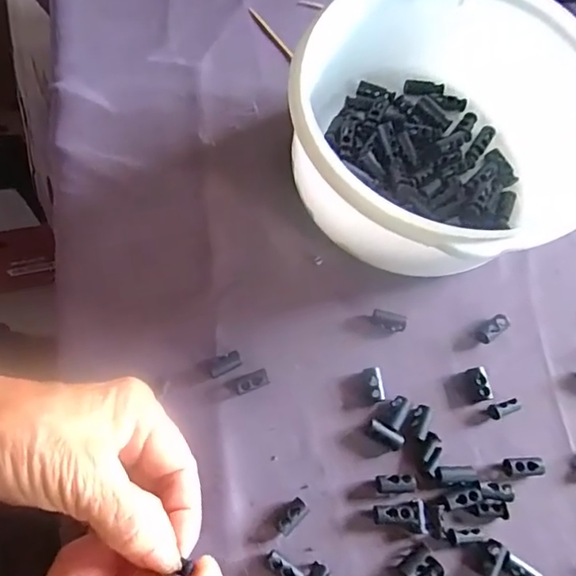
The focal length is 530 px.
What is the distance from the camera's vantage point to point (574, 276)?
328 mm

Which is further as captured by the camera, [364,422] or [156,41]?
[156,41]

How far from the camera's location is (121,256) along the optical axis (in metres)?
0.297

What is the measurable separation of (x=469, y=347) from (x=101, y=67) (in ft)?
0.925

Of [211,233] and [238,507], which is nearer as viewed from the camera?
[238,507]

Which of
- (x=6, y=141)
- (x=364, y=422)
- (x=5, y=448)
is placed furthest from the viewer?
(x=6, y=141)

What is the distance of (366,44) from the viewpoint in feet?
1.101

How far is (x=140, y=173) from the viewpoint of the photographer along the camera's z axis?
0.316m

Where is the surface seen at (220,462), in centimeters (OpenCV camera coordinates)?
(-3.6, 9.1, 26.9)

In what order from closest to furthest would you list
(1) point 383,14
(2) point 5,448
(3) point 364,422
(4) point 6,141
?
(2) point 5,448 < (3) point 364,422 < (1) point 383,14 < (4) point 6,141

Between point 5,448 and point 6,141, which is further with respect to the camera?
point 6,141

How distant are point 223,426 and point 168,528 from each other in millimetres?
79

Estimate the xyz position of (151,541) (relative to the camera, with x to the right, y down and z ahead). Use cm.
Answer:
(-5.1, 9.5, 18.9)

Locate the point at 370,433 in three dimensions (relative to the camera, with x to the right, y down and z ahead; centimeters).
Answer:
(4.2, 7.8, 28.4)

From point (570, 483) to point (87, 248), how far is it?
0.955 feet

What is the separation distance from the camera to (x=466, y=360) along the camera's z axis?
30.7 cm

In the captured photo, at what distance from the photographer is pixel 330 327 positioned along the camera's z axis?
0.303 m

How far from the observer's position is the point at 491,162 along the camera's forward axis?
0.341m

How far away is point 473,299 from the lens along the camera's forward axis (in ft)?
1.042

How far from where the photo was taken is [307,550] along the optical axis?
261 millimetres

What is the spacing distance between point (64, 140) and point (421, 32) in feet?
0.737

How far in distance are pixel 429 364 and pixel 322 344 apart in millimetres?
60

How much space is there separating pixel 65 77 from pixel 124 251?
0.127 meters
